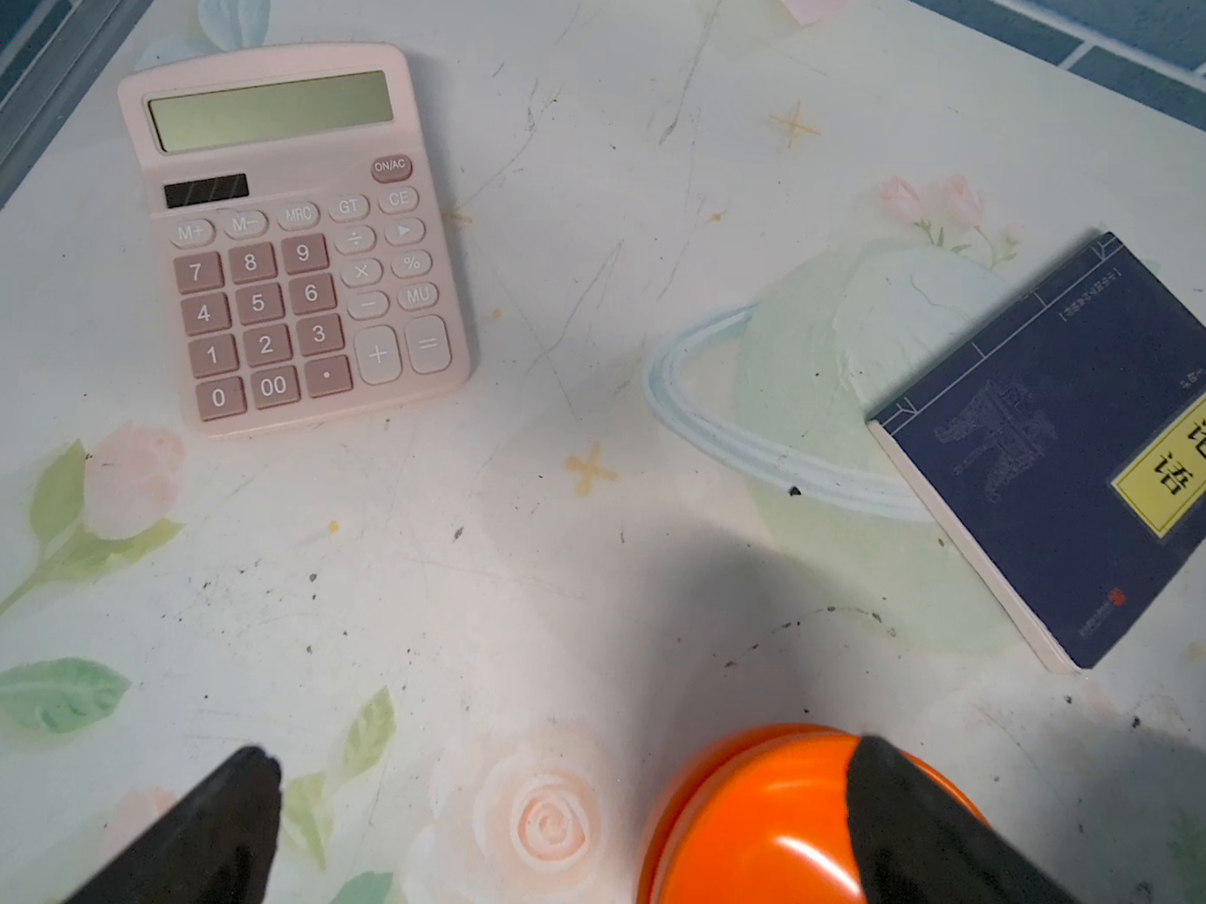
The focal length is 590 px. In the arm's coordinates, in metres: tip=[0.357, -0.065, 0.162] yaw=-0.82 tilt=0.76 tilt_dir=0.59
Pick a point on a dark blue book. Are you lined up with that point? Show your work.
Dark blue book: pixel (1080, 440)
Where the gripper would land if lowered vertically: (510, 645)
Offset right in the picture ~ 0.270 m
Offset up in the picture ~ 0.083 m
Picture right, in the arm's axes = (cos(yaw), sin(yaw)) = (cos(-0.82), sin(-0.82)) = (0.682, -0.731)
Picture up, in the arm's axes = (-sin(yaw), cos(yaw)) = (0.731, 0.682)
Move = offset right * picture right + offset up * picture up = 0.270 * (0.682, -0.731) + 0.083 * (0.731, 0.682) = (0.245, -0.141) m
Target = tip + move = (0.357, -0.065) + (0.245, -0.141) = (0.602, -0.206) m
Length of the move = sqrt(0.245**2 + (-0.141)**2) = 0.283 m
Lined up (within 0.02 m)? 0.283 >= 0.02, so no
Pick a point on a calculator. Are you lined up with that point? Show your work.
Calculator: pixel (307, 277)
Where the gripper would land if lowered vertically: (510, 645)
Offset right in the picture ~ -0.089 m
Offset up in the picture ~ 0.138 m
Picture right, in the arm's axes = (cos(yaw), sin(yaw)) = (cos(-0.82), sin(-0.82)) = (0.682, -0.731)
Picture up, in the arm's axes = (-sin(yaw), cos(yaw)) = (0.731, 0.682)
Move = offset right * picture right + offset up * picture up = -0.089 * (0.682, -0.731) + 0.138 * (0.731, 0.682) = (0.040, 0.159) m
Target = tip + move = (0.357, -0.065) + (0.040, 0.159) = (0.397, 0.094) m
Length of the move = sqrt(0.040**2 + 0.159**2) = 0.164 m
Lined up (within 0.02 m)? 0.164 >= 0.02, so no
